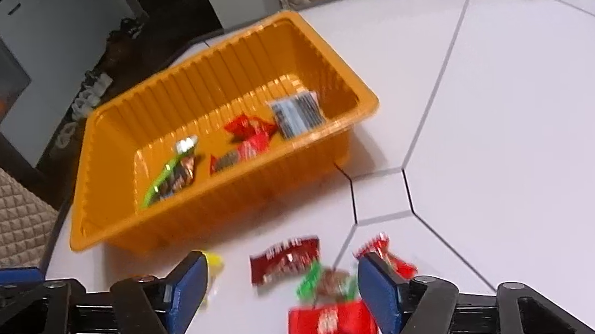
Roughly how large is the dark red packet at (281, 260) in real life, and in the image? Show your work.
Actual size ≈ 5.3 cm
Opposite edges: (250, 270), (318, 249)
Size in pixels = √((318 − 250)² + (270 − 249)²) = 71 px
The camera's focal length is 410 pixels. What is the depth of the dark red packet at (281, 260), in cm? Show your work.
Depth = focal length × actual size ÷ size in pixels = 410 × 5.3 ÷ 71 = 30.6 cm
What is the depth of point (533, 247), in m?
0.24
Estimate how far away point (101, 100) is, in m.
2.36
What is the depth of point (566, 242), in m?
0.23
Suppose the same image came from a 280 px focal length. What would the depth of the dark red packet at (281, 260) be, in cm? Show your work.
Depth = focal length × actual size ÷ size in pixels = 280 × 5.3 ÷ 71 = 20.9 cm
